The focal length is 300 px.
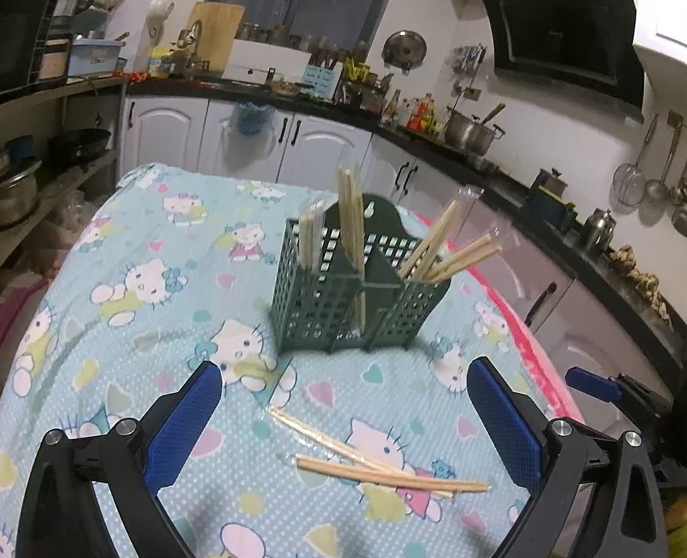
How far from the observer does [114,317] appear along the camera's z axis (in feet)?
0.843

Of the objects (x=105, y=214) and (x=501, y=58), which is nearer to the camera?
(x=105, y=214)

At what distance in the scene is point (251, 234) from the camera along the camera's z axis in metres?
0.482

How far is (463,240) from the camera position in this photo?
0.844m

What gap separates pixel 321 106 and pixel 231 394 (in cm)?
154.3

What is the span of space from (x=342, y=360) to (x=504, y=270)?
0.566m

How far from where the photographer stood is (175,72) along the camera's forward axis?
123.6cm

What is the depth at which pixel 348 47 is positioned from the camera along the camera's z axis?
156.7 centimetres

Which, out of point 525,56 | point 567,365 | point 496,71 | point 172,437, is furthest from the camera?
point 496,71

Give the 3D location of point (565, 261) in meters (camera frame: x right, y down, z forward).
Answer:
(0.481, -0.040, 0.523)

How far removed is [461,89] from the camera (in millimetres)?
1532

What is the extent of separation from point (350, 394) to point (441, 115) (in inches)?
76.93

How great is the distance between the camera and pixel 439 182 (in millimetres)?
962

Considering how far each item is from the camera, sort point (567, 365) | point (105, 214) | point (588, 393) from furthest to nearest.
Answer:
point (567, 365), point (105, 214), point (588, 393)

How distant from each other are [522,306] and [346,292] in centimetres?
55.8

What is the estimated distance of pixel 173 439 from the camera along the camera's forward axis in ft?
0.226

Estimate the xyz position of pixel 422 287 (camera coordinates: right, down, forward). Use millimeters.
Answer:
(86, 9, 318)

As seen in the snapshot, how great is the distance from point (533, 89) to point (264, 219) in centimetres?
148.5

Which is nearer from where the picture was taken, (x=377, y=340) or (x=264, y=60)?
(x=377, y=340)

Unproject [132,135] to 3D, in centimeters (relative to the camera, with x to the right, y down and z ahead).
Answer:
(-99.0, -68.0, 103.8)

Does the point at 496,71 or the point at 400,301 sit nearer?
the point at 400,301

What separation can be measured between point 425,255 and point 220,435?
28.3 cm

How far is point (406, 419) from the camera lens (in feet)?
0.929
